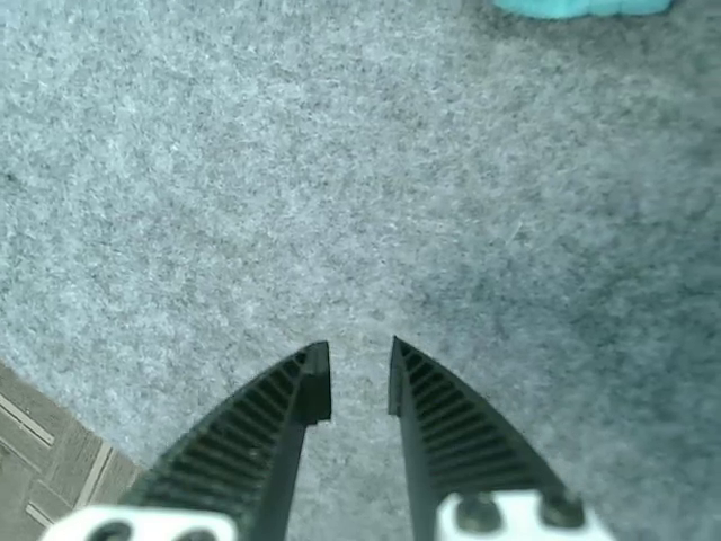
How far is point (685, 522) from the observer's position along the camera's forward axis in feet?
0.464

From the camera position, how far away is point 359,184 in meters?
0.161

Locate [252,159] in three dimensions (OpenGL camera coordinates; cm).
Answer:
(-3.6, 3.8, -17.2)

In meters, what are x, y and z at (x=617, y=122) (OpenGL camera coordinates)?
(0.070, 0.040, -0.137)

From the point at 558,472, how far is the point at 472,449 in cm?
8.3

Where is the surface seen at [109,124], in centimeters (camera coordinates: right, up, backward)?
(-9.1, 5.4, -18.8)

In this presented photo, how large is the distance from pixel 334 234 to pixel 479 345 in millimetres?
58

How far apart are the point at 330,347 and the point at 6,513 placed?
1.444 metres

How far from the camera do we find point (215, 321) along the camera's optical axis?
0.185 m

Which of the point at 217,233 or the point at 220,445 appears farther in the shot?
the point at 217,233

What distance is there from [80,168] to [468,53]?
147 millimetres

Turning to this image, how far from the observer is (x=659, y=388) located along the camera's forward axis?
0.141 m

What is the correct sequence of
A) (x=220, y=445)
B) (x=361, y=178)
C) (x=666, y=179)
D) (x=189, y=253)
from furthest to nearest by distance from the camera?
(x=189, y=253)
(x=361, y=178)
(x=666, y=179)
(x=220, y=445)

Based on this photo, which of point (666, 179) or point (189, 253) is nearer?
point (666, 179)

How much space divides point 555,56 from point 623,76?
18mm

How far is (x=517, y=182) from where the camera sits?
5.78 inches

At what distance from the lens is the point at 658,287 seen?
0.139m

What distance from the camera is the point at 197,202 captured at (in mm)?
181

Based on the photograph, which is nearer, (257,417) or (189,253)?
(257,417)

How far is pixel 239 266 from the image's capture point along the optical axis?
179mm

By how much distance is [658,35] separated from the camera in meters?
0.132

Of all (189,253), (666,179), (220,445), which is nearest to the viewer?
(220,445)

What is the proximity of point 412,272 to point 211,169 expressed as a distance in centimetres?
7.9
